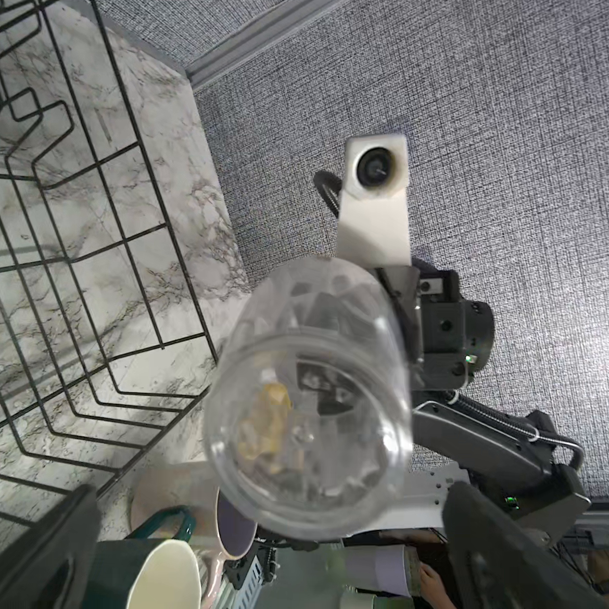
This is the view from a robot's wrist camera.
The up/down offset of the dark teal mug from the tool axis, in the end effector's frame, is nineteen centimetres down.
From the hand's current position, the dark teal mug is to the left.
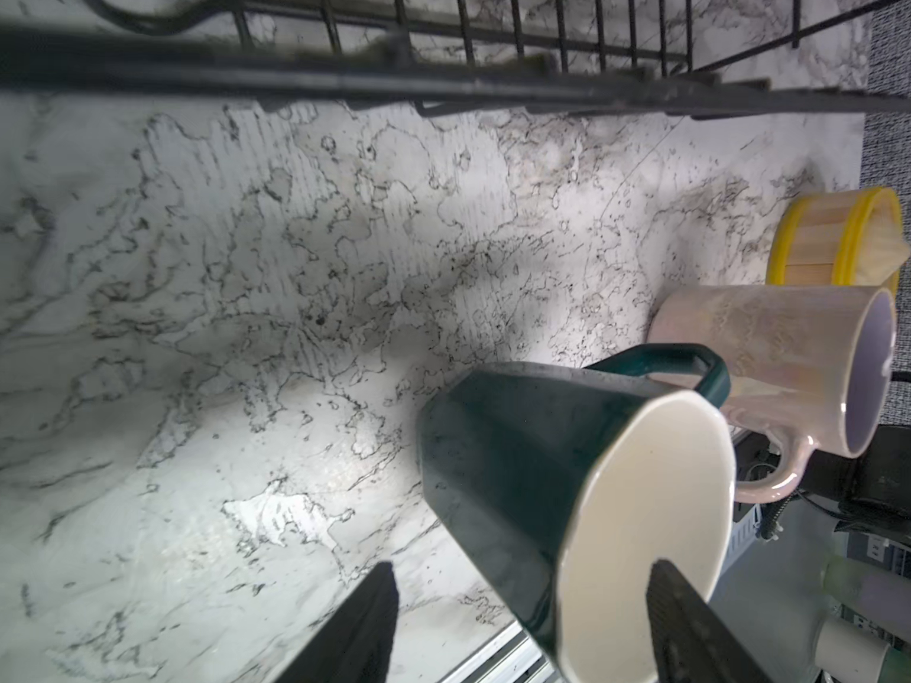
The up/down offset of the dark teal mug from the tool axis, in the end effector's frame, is two centimetres up.
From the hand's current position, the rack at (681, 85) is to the right.
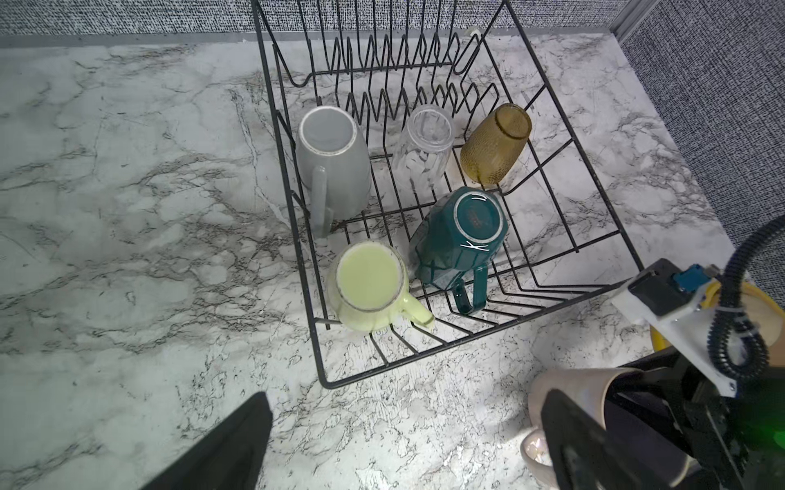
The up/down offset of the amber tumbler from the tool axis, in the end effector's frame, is four centimetres up.
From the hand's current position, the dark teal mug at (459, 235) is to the right.
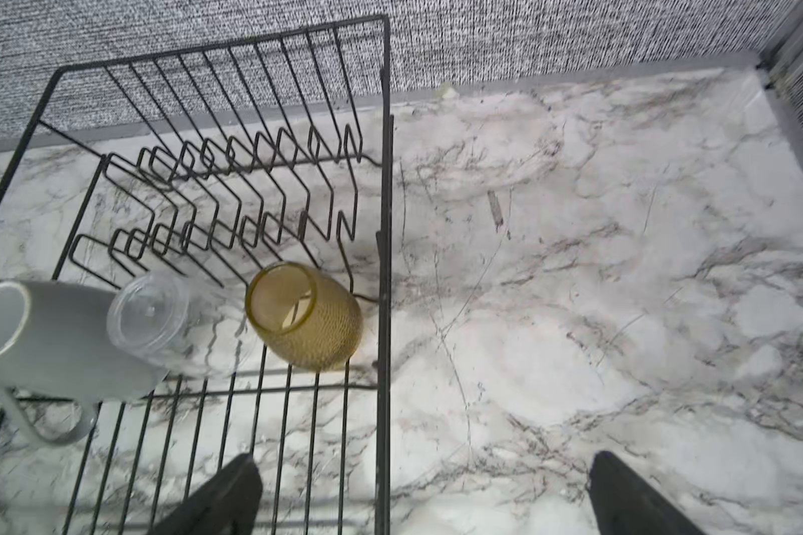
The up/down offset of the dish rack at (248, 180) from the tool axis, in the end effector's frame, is one centimetre up.
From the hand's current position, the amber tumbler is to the left.
